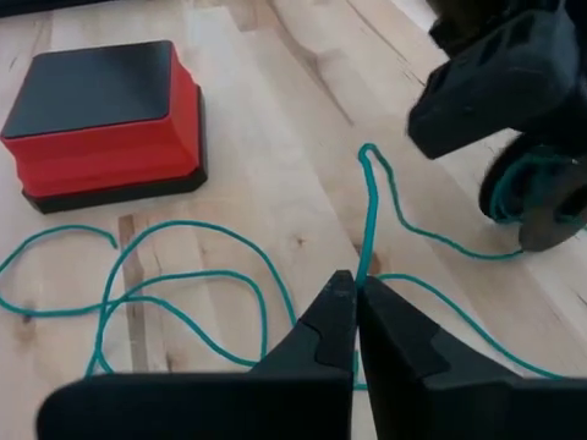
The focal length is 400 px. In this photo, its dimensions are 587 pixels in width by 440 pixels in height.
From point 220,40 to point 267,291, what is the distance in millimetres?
283

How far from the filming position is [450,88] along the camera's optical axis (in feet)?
0.441

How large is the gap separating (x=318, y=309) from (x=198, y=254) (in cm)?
16.9

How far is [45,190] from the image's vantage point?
0.254 meters

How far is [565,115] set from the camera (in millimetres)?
162

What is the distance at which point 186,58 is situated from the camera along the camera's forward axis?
0.377m

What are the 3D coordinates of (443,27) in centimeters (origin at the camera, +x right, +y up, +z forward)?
(7.0, 9.0, 17.9)

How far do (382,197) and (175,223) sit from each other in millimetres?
134

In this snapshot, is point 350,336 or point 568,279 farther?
point 568,279

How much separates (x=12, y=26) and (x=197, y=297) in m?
0.400

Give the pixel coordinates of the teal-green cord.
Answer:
(368, 220)

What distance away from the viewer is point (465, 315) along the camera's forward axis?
20.4 cm

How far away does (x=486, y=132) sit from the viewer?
0.131 metres

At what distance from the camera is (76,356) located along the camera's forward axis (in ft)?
0.672

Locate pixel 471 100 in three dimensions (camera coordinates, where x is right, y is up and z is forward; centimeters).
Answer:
(5.9, 3.9, 12.6)

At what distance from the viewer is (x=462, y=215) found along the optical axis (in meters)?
0.245

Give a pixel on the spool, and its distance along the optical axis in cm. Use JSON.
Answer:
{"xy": [553, 194], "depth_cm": 18.4}

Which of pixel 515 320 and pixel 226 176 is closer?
pixel 515 320

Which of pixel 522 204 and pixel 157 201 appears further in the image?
pixel 157 201
